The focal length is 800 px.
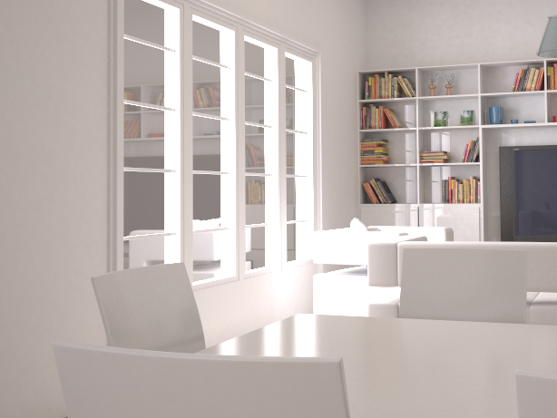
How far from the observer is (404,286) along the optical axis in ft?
10.1

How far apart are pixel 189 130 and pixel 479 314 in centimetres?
295

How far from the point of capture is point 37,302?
410cm

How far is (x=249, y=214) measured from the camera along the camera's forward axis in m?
6.39

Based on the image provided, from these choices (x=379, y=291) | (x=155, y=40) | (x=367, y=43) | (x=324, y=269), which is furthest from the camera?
(x=367, y=43)

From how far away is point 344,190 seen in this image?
8.33 m

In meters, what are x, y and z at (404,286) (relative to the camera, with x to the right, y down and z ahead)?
(0.48, 0.30, 3.09)

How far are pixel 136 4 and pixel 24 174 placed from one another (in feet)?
4.87

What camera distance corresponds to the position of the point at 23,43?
397cm

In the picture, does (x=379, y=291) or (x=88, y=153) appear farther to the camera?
(x=379, y=291)

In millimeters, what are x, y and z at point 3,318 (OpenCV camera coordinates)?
(-1282, 508, 3888)

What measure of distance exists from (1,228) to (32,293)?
39cm

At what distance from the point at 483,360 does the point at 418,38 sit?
726 cm

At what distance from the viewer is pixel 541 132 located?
8.24 meters

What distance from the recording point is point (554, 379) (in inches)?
37.7

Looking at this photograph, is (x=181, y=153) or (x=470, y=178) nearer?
(x=181, y=153)

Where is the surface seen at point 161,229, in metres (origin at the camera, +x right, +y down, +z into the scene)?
(-0.75, 0.13, 5.22)

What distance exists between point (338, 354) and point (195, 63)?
3.81 metres

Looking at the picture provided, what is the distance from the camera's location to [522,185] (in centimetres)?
826

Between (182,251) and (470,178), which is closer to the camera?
(182,251)

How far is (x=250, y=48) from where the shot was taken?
640 centimetres

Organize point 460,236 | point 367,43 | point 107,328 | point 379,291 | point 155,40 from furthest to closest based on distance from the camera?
point 367,43, point 460,236, point 379,291, point 155,40, point 107,328

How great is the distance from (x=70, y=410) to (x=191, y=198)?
4.20 m
